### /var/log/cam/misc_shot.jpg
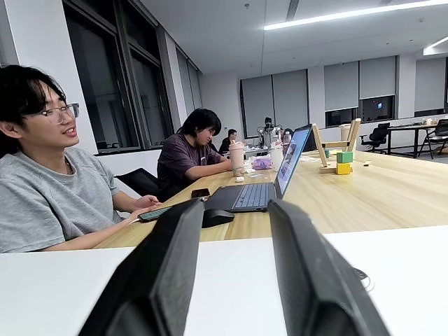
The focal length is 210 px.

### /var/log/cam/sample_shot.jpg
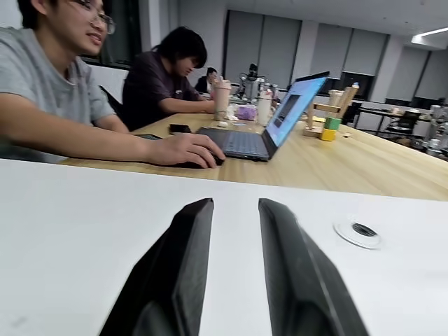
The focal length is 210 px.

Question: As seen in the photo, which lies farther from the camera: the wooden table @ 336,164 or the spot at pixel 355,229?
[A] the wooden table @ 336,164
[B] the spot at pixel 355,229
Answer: [A]

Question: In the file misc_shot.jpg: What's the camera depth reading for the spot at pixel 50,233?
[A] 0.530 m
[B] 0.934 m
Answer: [A]

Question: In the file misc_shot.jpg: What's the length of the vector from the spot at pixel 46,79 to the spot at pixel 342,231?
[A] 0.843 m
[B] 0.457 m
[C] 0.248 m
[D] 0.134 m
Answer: [A]

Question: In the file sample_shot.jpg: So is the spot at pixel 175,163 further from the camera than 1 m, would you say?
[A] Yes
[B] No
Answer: [B]

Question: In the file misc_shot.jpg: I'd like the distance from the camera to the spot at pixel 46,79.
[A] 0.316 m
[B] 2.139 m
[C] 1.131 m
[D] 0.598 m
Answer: [D]

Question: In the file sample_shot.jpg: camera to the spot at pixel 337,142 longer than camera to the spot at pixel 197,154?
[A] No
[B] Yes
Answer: [B]

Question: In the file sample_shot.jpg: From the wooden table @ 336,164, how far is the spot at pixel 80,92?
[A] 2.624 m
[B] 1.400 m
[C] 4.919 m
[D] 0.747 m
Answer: [D]

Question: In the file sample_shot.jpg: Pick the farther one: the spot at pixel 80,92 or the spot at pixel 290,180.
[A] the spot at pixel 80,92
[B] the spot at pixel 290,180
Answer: [A]

